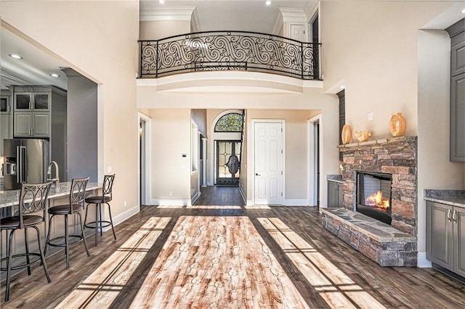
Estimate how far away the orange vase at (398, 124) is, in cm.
331.2
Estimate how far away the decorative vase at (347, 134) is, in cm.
481.6
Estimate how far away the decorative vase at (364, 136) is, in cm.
416.0
